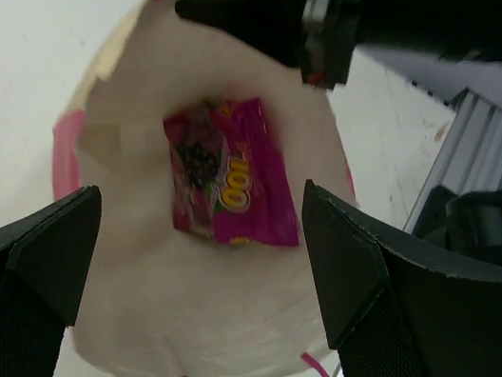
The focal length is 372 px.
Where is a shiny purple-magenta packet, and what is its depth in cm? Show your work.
Pixel: (226, 172)
Opposite edges: (224, 102), (237, 241)
Apparent size = sqrt((237 - 224)**2 + (241 - 102)**2) = 140 px
Physical size ~ 13.2 cm
Depth = focal length * physical size / apparent size = 372 * 13.2 / 140 = 35.1 cm
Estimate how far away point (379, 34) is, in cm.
13.5
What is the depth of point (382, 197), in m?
0.499
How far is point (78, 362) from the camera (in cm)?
37.0
